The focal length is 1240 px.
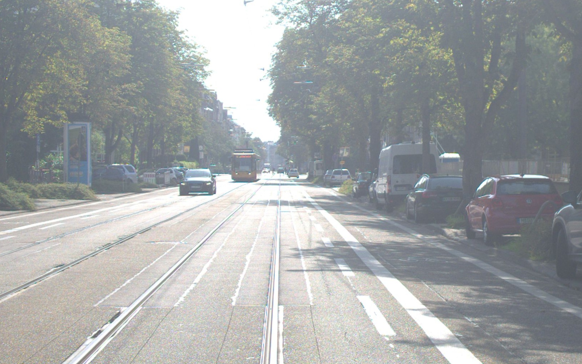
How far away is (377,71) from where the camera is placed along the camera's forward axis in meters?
50.8

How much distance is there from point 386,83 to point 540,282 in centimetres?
3466

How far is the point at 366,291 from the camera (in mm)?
14757

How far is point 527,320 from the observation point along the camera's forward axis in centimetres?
1232

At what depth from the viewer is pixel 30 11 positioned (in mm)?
52937

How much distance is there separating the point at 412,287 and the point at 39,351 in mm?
6444

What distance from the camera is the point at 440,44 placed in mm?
35130

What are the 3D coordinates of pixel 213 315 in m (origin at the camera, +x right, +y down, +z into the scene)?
(-0.76, 1.31, 12.23)

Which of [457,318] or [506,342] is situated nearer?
[506,342]

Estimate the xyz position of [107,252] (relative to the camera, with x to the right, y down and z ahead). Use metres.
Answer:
(-3.08, 1.17, 20.78)

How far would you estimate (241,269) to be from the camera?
17.7 meters

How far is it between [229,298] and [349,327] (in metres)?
2.70

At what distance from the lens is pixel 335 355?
9.87m

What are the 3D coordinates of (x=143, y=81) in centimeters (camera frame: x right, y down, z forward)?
(-888, -599, 7477)

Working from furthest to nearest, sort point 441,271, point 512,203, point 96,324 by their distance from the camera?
point 512,203
point 441,271
point 96,324

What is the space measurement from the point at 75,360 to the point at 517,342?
13.0 ft

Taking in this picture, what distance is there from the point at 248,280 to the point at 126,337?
527cm

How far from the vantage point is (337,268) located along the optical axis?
17954 millimetres

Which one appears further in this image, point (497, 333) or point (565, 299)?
point (565, 299)

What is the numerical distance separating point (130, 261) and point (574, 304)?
23.9 ft

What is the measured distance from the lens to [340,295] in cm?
1438

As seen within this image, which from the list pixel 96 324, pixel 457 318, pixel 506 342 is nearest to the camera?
pixel 506 342

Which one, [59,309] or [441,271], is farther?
[441,271]
